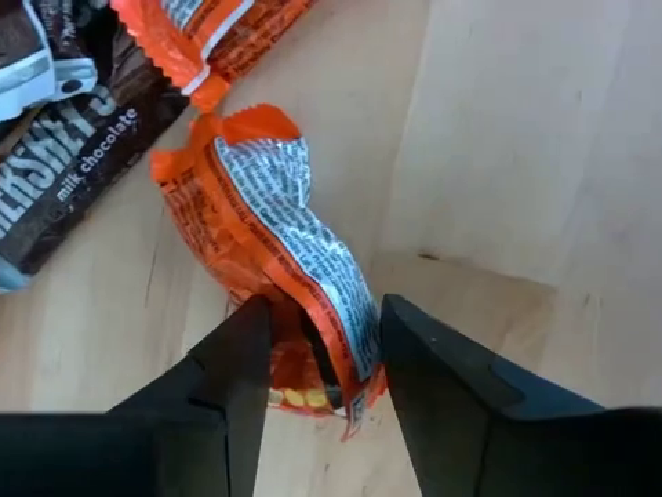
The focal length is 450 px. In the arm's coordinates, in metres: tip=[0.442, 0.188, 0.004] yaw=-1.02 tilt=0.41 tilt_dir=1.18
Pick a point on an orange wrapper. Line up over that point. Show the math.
Orange wrapper: pixel (269, 261)
Spot straight below the gripper: (337, 321)
Gap right in the image ~ -0.012 m
Gap up in the image ~ 0.015 m
Image right, in the arm's axes = (cos(yaw), sin(yaw)) = (cos(-1.02), sin(-1.02)) = (0.523, -0.852)
Image up, in the arm's axes = (-sin(yaw), cos(yaw)) = (0.852, 0.523)
Move = gap right * image right + gap up * image up = -0.012 * (0.523, -0.852) + 0.015 * (0.852, 0.523) = (0.007, 0.018) m
Target = tip + move = (0.442, 0.188) + (0.007, 0.018) = (0.449, 0.206) m
Length of the move = sqrt(0.007**2 + 0.018**2) = 0.019 m
Lined up before the move (within 0.02 m)? 0.019 < 0.02, so yes
